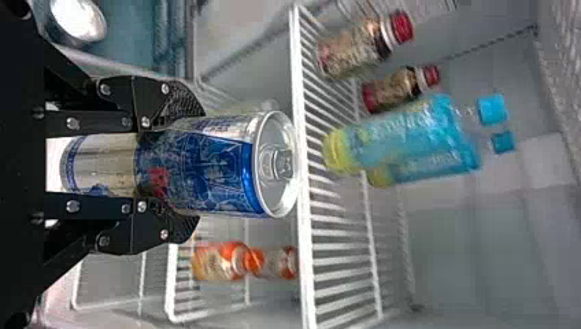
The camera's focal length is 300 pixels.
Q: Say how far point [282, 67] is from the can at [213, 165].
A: about 18.6 inches
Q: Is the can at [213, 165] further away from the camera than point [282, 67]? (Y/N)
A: N
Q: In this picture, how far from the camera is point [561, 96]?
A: about 17.6 inches
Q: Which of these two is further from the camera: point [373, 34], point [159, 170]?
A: point [373, 34]
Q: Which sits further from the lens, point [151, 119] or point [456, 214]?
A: point [456, 214]
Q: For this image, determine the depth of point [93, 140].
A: about 7.2 inches
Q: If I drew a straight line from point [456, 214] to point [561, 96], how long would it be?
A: about 9.6 inches
